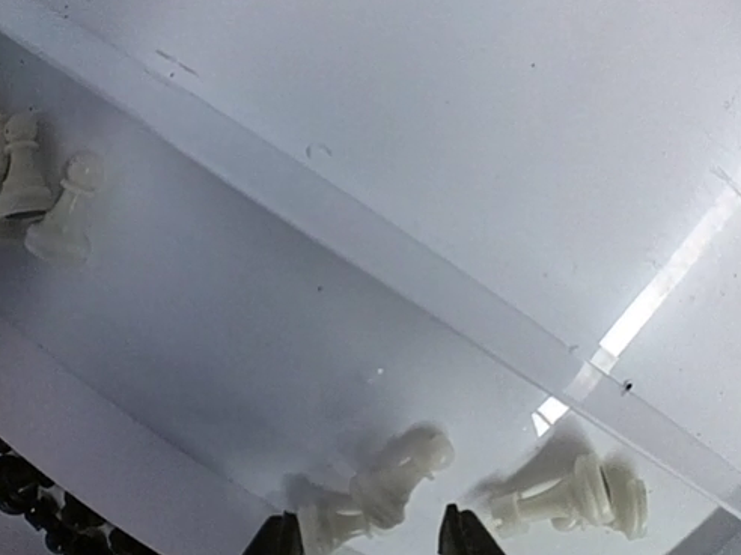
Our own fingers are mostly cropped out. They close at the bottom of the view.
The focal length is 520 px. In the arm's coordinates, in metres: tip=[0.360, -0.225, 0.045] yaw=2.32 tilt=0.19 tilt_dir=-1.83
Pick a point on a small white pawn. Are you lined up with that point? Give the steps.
Small white pawn: at (59, 241)
Going straight down, the gripper lands at: (381, 464)
Offset right in the picture: about -0.068 m
Offset up in the picture: about 0.056 m
Picture right, in the arm's axes = (cos(yaw), sin(yaw)) = (cos(2.32), sin(2.32)) = (-0.681, 0.732)
Picture up, in the arm's axes = (-sin(yaw), cos(yaw)) = (-0.732, -0.681)
Move = offset right * picture right + offset up * picture up = -0.068 * (-0.681, 0.732) + 0.056 * (-0.732, -0.681) = (0.005, -0.088) m
Goal = tip + move = (0.360, -0.225) + (0.005, -0.088) = (0.365, -0.313) m
Distance to move = sqrt(0.005^2 + (-0.088)^2) = 0.088 m
Lined up (within 0.02 m)? 0.088 >= 0.02, so no
